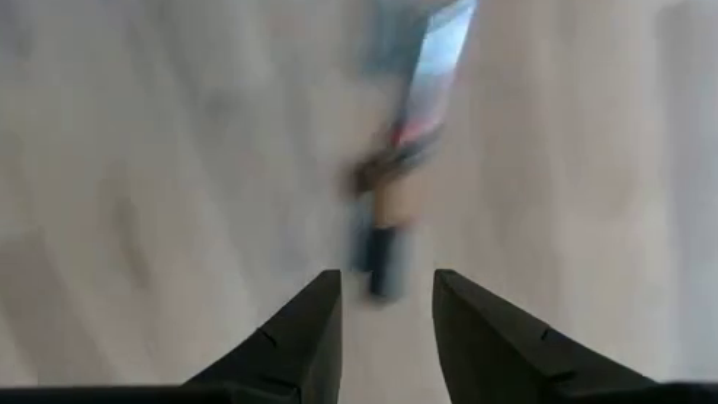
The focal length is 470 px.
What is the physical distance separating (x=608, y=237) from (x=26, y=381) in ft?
1.08

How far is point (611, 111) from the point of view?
232mm

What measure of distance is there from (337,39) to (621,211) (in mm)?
169

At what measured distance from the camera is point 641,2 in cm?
21.9

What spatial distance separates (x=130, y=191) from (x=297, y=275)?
0.09 m

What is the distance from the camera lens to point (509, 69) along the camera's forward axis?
0.737 ft

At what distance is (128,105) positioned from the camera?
0.22 m

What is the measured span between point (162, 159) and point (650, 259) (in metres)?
0.26

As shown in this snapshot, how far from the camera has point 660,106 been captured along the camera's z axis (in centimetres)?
23.2

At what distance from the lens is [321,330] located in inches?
2.91

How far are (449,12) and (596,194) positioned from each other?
0.388ft

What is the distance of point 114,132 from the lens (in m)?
0.23

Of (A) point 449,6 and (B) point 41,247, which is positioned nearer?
(A) point 449,6

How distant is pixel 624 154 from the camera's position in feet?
0.78

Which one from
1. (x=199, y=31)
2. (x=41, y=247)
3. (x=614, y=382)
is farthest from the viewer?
(x=41, y=247)

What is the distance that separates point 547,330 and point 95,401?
6.4 cm

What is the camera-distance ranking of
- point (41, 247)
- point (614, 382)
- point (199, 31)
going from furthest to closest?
point (41, 247) > point (199, 31) > point (614, 382)

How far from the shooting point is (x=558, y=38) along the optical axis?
222mm

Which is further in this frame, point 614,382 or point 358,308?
point 358,308

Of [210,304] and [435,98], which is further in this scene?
[210,304]

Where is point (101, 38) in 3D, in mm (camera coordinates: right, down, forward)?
(-119, -75, 213)

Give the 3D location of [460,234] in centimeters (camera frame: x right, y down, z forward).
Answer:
(5.3, 1.7, 24.6)

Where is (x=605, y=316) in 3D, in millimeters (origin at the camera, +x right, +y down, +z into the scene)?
(137, 64, 262)
